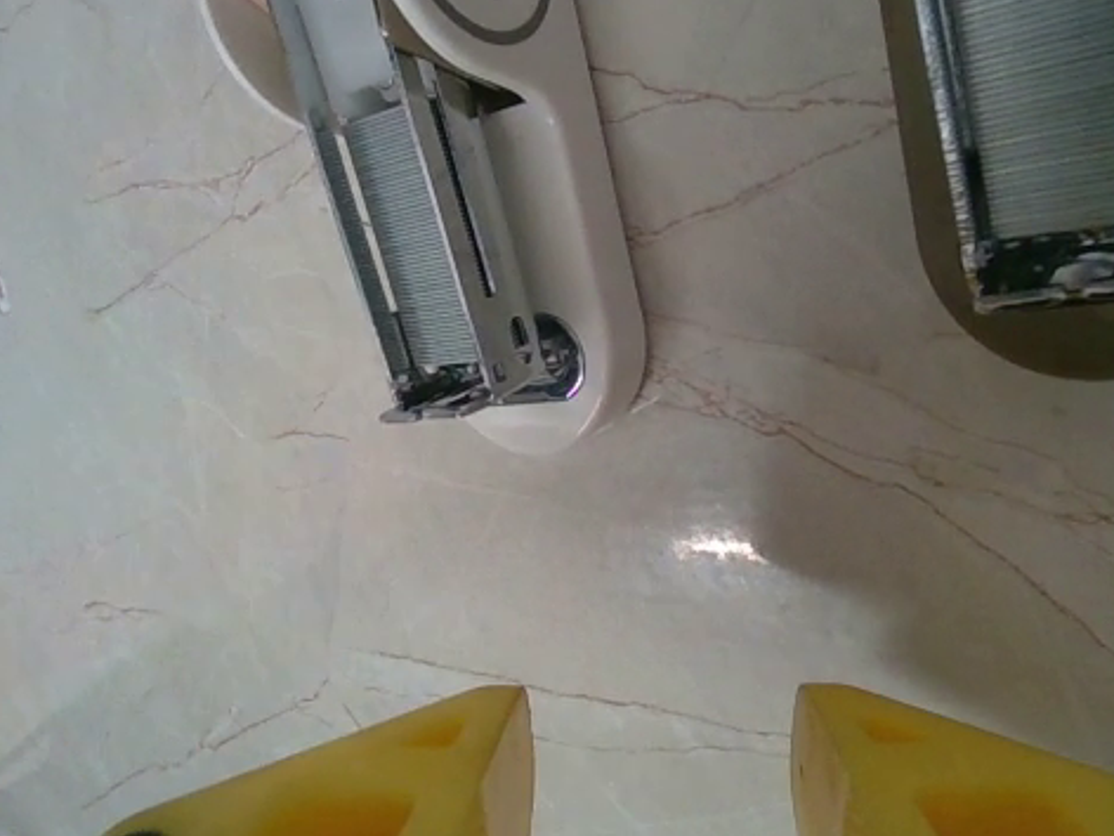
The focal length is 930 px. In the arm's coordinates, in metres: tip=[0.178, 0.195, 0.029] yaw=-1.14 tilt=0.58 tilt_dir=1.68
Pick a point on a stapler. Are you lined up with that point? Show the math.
Stapler: pixel (477, 126)
Where the gripper would land: (750, 637)
Gap right in the image: about -0.023 m
Gap up in the image: about 0.059 m
Image right, in the arm's axes = (cos(yaw), sin(yaw)) = (cos(-1.14), sin(-1.14)) = (0.418, -0.909)
Image up, in the arm's axes = (-sin(yaw), cos(yaw)) = (0.909, 0.418)
Move = gap right * image right + gap up * image up = -0.023 * (0.418, -0.909) + 0.059 * (0.909, 0.418) = (0.044, 0.046) m
New position = tip + move = (0.178, 0.195) + (0.044, 0.046) = (0.222, 0.241) m
Length of the move = sqrt(0.044^2 + 0.046^2) = 0.064 m
Lined up (within 0.02 m)? 0.064 >= 0.02, so no
